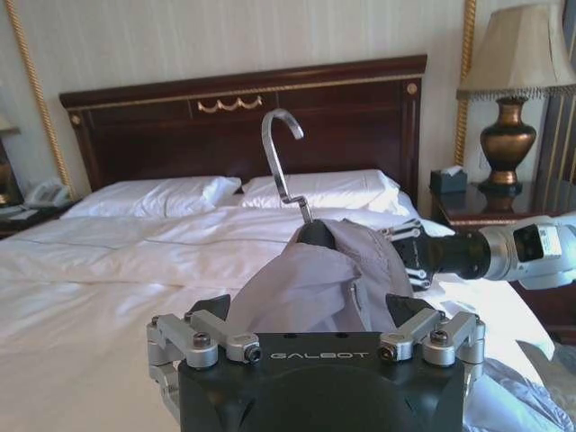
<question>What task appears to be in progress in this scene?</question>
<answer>A robot appears to be handling a grey garment on a hanger beside a bed.</answer>
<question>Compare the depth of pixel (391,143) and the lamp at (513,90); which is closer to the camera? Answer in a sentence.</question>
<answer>Of the lamp at (513,90) and pixel (391,143), the one nearer the lens is the lamp at (513,90).</answer>
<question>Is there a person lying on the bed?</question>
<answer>No, there is no person lying on the bed.</answer>
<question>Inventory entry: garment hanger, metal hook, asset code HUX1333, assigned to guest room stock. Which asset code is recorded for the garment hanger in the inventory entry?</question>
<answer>Asset code HUX1333</answer>
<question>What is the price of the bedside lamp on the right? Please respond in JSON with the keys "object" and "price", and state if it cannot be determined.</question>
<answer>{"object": "bedside lamp on the right", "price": "cannot be determined from the photo"}</answer>
